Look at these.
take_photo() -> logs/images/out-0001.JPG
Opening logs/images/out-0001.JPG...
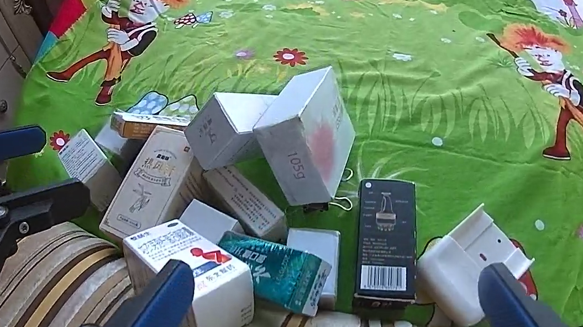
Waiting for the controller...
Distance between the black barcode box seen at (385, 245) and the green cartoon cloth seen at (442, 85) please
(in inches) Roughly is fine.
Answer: approx. 8 inches
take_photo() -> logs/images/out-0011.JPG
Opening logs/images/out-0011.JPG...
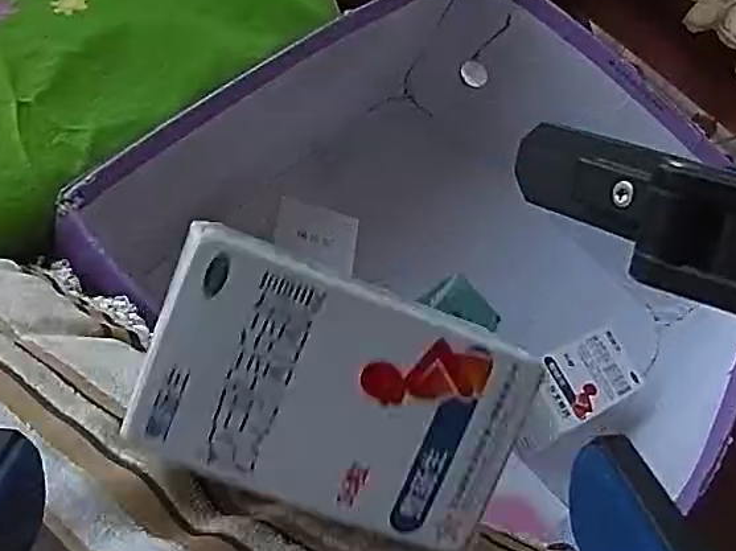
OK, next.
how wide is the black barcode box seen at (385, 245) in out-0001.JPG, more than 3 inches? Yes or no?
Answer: no
